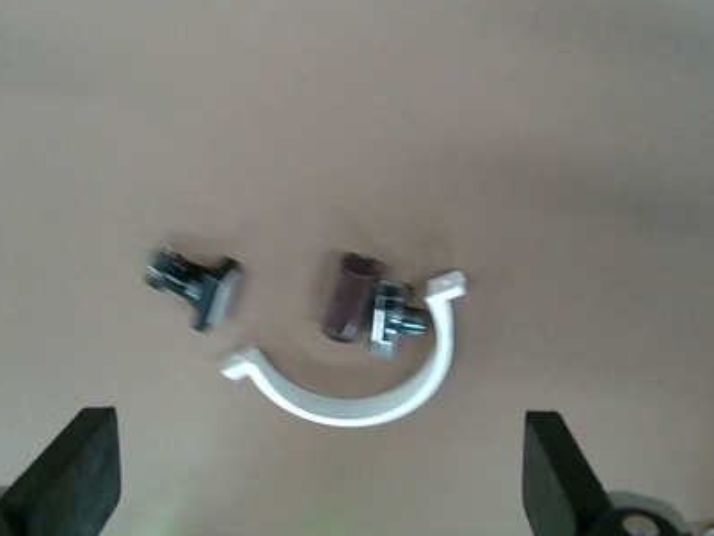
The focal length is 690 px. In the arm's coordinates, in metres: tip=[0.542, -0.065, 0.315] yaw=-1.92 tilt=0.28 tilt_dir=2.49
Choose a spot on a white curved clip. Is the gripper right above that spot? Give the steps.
White curved clip: pixel (377, 410)
Going straight down, the gripper lands at: (387, 114)
Gap right in the image: about -0.010 m
Gap up in the image: about -0.239 m
Image right, in the arm's axes = (cos(yaw), sin(yaw)) = (cos(-1.92), sin(-1.92)) = (-0.342, -0.940)
Image up, in the arm's axes = (-sin(yaw), cos(yaw)) = (0.940, -0.342)
Move = gap right * image right + gap up * image up = -0.010 * (-0.342, -0.940) + (-0.239) * (0.940, -0.342) = (-0.221, 0.091) m
Target = tip + move = (0.542, -0.065) + (-0.221, 0.091) = (0.321, 0.026) m
Distance to move = sqrt((-0.221)^2 + 0.091^2) = 0.239 m
Lined up (within 0.02 m)? 0.239 >= 0.02, so no
